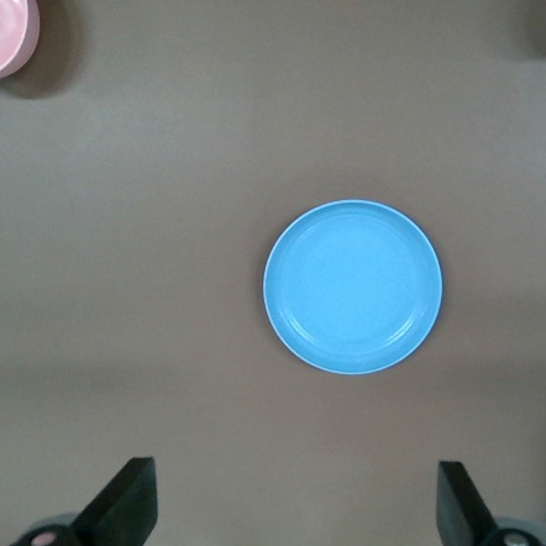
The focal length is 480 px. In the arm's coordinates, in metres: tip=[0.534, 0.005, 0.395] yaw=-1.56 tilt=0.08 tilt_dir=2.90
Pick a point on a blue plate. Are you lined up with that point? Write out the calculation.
Blue plate: pixel (352, 277)
Spot straight below the gripper: (326, 284)
Offset right in the image ≈ 0.029 m
Offset up in the image ≈ 0.008 m
Image right, in the arm's axes = (cos(yaw), sin(yaw)) = (cos(-1.56), sin(-1.56)) = (0.011, -1.000)
Image up, in the arm's axes = (-sin(yaw), cos(yaw)) = (1.000, 0.011)
Move = offset right × image right + offset up × image up = 0.029 × (0.011, -1.000) + 0.008 × (1.000, 0.011) = (0.008, -0.029) m
Goal = tip + move = (0.534, 0.005) + (0.008, -0.029) = (0.542, -0.024) m
Distance to move = √(0.008² + (-0.029)²) = 0.030 m
Lined up (within 0.02 m)? 0.030 ≥ 0.02, so no
